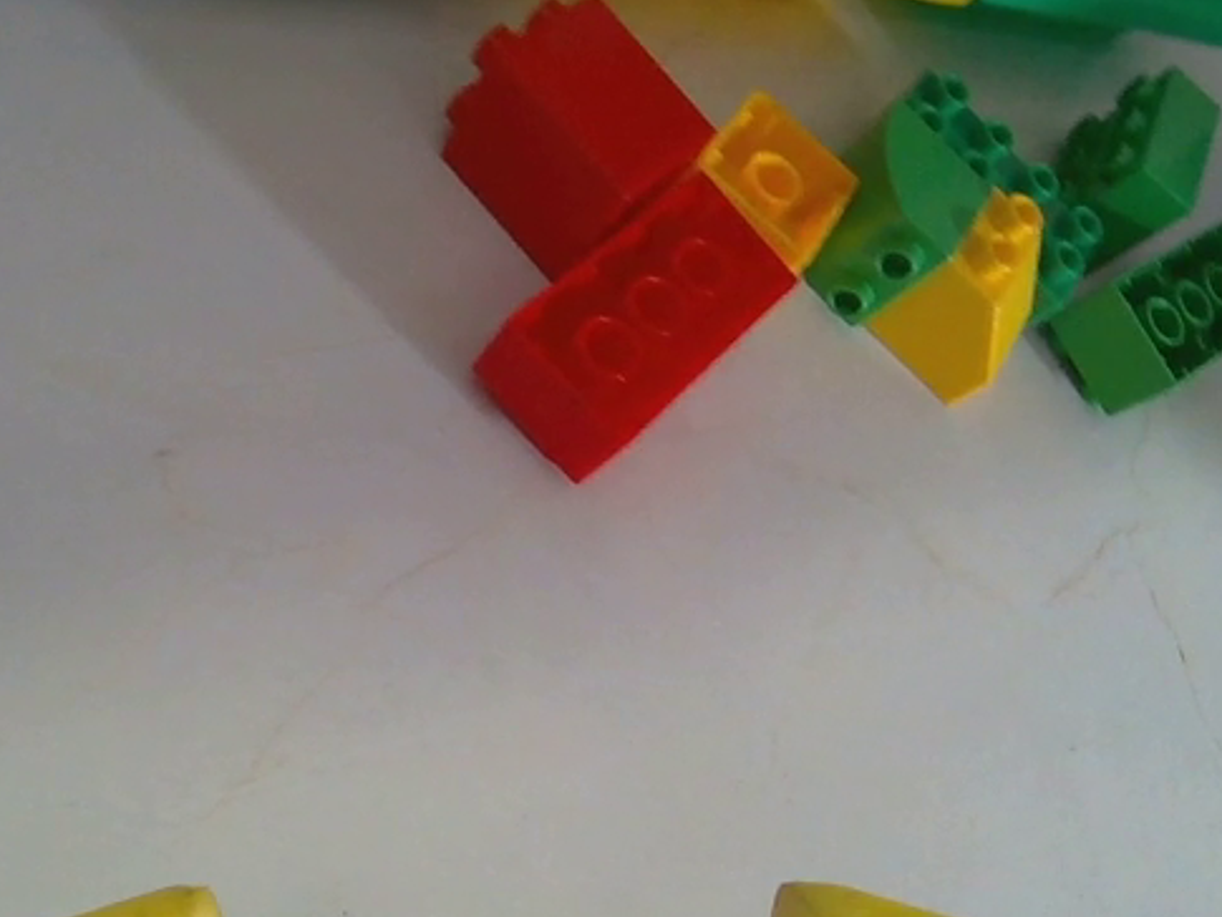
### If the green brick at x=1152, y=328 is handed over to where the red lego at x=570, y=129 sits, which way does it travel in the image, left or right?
left

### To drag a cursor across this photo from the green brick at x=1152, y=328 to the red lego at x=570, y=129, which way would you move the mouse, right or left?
left

